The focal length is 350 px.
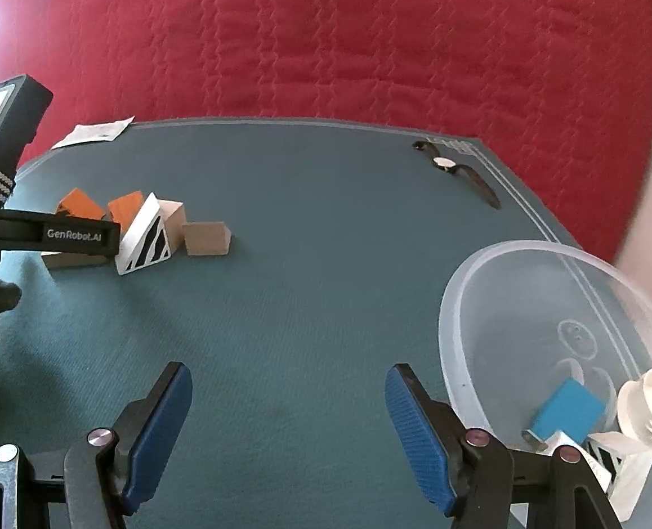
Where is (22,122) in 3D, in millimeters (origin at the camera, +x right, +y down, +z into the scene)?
(-152, -76, 116)

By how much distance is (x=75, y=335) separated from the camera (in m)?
0.17

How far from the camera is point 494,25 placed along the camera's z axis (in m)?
0.44

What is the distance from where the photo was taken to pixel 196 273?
0.22 meters

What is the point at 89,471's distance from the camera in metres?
0.05

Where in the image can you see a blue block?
(567, 409)

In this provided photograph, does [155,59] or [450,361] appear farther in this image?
[155,59]

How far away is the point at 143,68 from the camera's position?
504 mm

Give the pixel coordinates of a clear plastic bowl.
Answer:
(472, 282)

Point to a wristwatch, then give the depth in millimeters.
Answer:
(454, 170), 405 millimeters

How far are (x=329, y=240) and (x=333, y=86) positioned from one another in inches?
15.40

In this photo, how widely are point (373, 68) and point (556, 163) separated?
0.41 m

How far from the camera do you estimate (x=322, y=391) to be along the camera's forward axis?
161mm

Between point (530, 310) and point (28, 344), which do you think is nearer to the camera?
point (28, 344)

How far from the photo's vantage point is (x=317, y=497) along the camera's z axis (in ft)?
0.39

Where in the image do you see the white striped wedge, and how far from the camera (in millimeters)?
[148, 237], 214 millimeters

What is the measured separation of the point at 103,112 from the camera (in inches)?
21.41

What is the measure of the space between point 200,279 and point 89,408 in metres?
0.11

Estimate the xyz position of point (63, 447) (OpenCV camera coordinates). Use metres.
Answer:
(-0.120, 0.086, 0.111)

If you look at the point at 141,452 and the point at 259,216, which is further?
the point at 259,216

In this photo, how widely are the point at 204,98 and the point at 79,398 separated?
558 mm
